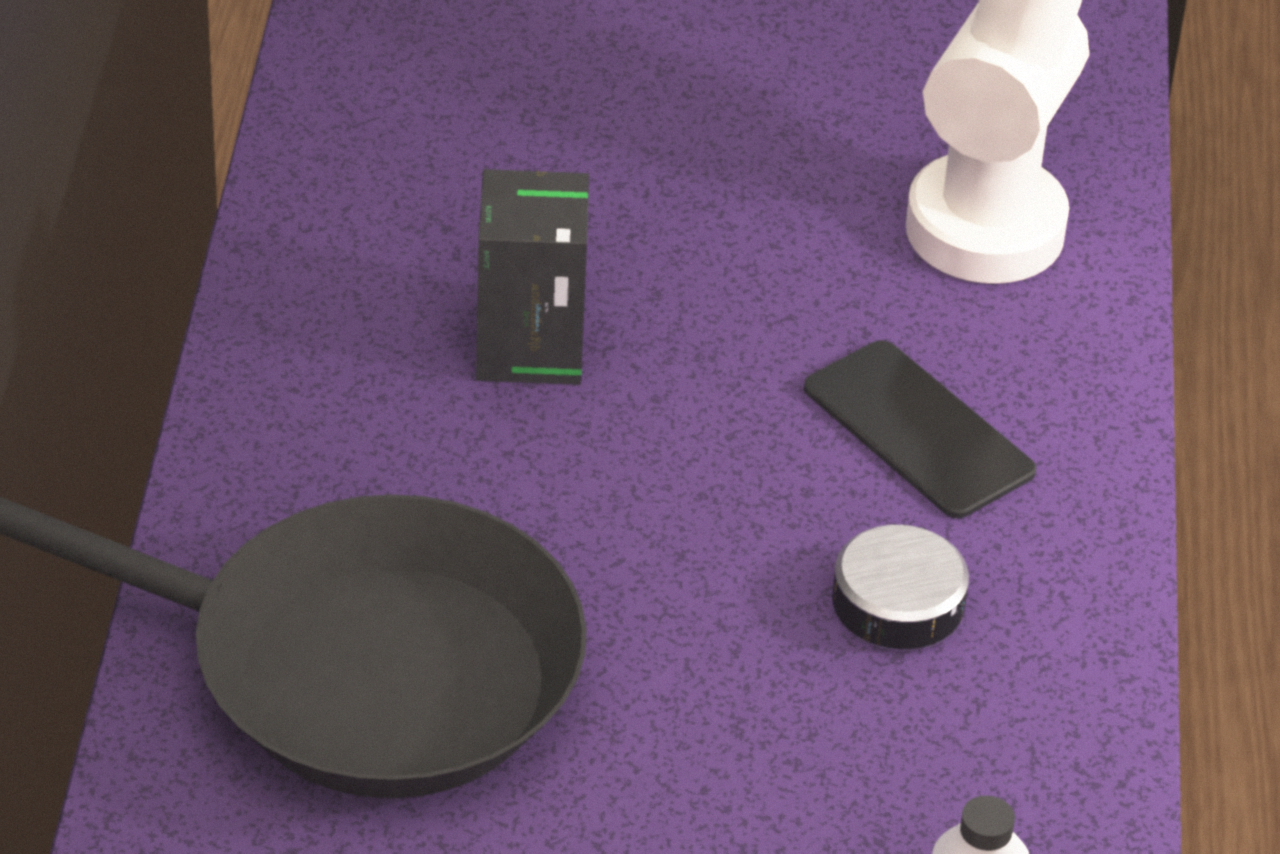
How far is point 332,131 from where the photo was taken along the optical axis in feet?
9.141

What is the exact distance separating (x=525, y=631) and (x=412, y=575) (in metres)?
0.087

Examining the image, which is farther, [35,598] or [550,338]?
[35,598]

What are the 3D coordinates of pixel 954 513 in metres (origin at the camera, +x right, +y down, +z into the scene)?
(0.206, 0.057, 2.521)

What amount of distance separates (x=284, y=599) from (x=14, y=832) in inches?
19.71

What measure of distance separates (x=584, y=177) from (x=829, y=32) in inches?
15.71

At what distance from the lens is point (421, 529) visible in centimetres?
245.9

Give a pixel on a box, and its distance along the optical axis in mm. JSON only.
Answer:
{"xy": [531, 276], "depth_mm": 2535}

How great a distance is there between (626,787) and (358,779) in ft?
0.556

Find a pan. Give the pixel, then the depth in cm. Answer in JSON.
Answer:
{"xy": [369, 636], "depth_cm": 242.3}

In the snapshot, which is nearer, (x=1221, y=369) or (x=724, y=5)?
(x=724, y=5)

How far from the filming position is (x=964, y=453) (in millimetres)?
2559

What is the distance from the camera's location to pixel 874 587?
2429mm

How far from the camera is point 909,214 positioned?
8.897ft

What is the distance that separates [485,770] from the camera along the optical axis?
233.3 centimetres

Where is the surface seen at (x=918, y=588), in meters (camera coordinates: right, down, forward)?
(0.176, 0.102, 2.430)

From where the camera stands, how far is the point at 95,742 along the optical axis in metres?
2.355

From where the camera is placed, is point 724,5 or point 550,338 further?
point 724,5

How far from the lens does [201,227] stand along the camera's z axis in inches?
136.47
